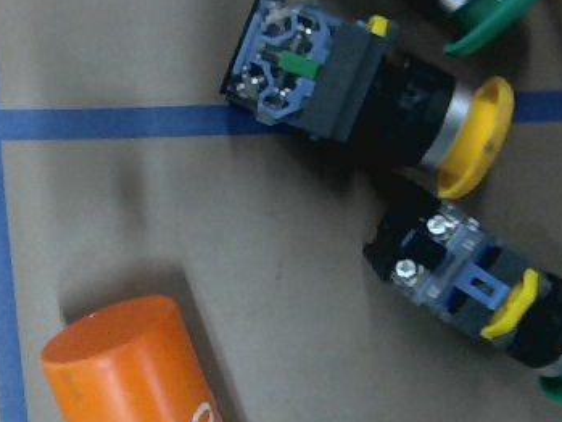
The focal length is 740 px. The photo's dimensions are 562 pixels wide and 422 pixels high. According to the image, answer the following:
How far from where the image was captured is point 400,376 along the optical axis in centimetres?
26.4

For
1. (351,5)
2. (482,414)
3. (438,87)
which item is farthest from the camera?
(482,414)

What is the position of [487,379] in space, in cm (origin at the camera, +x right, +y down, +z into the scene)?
(7.1, 5.8, 26.7)

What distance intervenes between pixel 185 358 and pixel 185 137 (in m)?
0.070

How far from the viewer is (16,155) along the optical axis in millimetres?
236

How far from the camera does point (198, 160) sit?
0.241m

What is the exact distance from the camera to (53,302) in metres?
0.248

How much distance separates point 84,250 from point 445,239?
11.6 cm

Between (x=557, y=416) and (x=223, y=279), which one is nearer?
(x=223, y=279)

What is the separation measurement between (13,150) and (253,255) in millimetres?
86

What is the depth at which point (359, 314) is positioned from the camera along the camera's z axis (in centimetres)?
25.8

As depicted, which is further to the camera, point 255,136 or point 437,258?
point 255,136

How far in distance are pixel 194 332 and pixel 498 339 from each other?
98mm

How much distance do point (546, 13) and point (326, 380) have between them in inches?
5.53

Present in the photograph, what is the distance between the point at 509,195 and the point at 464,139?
48 millimetres

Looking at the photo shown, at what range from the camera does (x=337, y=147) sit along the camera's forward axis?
0.243 metres

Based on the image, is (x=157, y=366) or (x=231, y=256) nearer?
(x=157, y=366)

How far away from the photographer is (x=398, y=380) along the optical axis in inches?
10.41

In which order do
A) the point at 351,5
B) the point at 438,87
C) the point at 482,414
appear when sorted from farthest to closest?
the point at 482,414 → the point at 351,5 → the point at 438,87

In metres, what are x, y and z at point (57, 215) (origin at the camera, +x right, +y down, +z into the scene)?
(-0.074, 0.001, 0.242)

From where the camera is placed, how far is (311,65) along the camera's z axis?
0.209m

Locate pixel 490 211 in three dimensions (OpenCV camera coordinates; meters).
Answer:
(0.069, 0.000, 0.253)

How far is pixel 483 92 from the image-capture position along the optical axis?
0.719 feet
